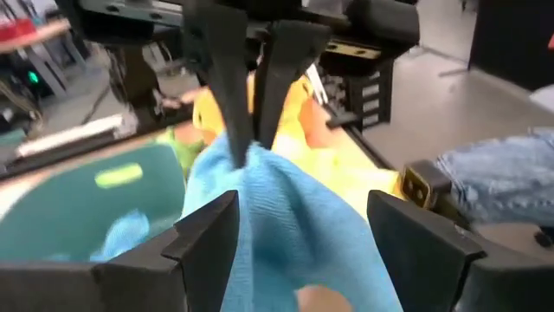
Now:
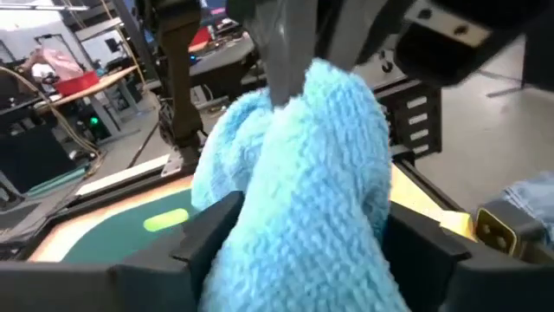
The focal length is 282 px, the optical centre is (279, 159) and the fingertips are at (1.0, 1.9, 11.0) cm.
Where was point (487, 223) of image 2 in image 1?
[411, 179]
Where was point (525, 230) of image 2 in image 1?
[437, 184]
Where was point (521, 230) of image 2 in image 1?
[434, 184]
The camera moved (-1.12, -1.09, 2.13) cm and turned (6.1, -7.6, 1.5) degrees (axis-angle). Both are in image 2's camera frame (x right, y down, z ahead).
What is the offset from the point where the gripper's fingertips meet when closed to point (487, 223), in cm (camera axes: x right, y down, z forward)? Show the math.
In image 1: (411, 179)
Lens distortion: small, but the parallax is too slight for a reliable depth
Depth: about 27.1 cm
Right of the camera: about 20.4 cm
Down from the camera: about 6.2 cm
Offset = (right, down, depth) - fingertips = (20.4, 6.2, 27.1) - (1.0, 1.9, 11.0) = (19.4, 4.3, 16.1) cm
Between the fingers? no
